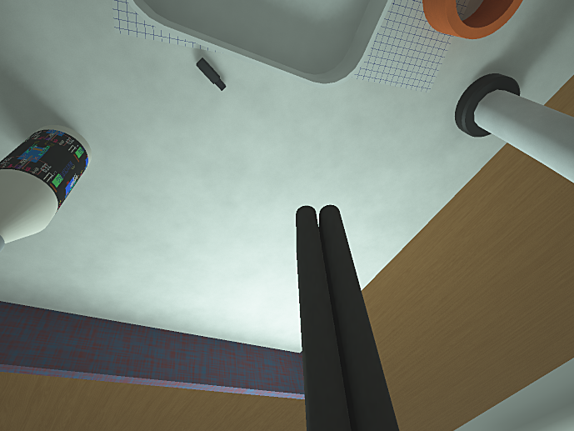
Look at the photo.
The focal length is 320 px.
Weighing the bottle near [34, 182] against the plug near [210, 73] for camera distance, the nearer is the bottle.
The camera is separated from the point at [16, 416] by 203.7 centimetres.
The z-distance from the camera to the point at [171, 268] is 55.2 centimetres.
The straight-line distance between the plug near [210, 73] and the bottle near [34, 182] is 21.2 centimetres.
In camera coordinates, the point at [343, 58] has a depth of 39.4 centimetres.
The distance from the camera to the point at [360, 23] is 37.3 centimetres.
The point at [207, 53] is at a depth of 36.6 centimetres.
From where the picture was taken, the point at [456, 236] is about 180.5 centimetres away.
